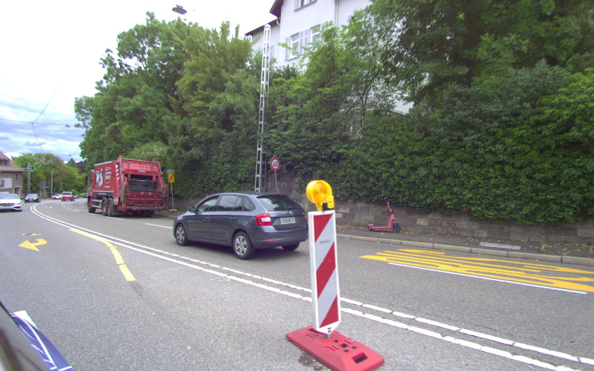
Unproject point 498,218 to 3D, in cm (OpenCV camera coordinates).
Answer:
(575, 91, 916)

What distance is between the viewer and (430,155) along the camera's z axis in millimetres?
10062

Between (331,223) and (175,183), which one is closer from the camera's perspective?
(331,223)

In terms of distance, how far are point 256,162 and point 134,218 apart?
9.06 meters

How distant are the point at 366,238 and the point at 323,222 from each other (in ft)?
14.7

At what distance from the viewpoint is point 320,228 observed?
6115 mm

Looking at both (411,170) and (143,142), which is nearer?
(411,170)

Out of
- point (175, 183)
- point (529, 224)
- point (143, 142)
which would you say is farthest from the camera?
point (143, 142)

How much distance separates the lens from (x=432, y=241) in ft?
30.5

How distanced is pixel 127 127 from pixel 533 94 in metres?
30.2

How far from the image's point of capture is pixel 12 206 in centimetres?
2447

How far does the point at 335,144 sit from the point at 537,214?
687cm

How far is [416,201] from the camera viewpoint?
1058 cm

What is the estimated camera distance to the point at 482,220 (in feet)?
31.2

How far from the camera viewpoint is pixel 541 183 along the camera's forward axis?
27.0 feet

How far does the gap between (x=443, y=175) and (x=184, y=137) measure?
14872mm

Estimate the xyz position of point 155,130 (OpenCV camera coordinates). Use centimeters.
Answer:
(-1444, -548, 3181)

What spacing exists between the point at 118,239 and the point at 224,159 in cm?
861

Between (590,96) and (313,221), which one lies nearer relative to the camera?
(313,221)

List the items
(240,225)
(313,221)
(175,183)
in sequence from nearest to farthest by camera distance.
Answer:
(313,221) < (240,225) < (175,183)

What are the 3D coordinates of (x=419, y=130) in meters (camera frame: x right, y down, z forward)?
(3.98, -1.74, 10.31)

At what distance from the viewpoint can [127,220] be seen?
16476 mm

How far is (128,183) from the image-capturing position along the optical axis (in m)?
17.1
